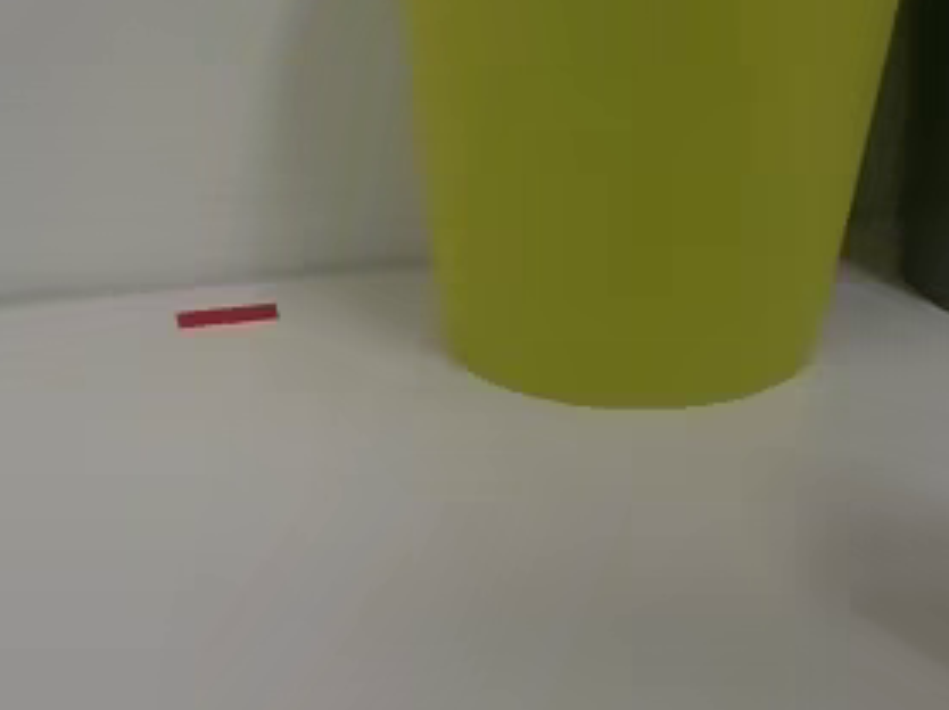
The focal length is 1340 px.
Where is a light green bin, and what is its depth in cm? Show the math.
Location: (646, 42)
Edge pixels: (414, 79), (881, 53)
Size in the image = √((881 - 414)² + (79 - 53)²) = 468 px
Physical size ≈ 16.4 cm
Distance from the camera = focal length × physical size / size in the image = 1340 × 16.4 / 468 = 47.0 cm
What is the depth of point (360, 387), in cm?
53.6
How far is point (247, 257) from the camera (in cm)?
63.7
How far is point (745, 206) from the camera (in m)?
0.47
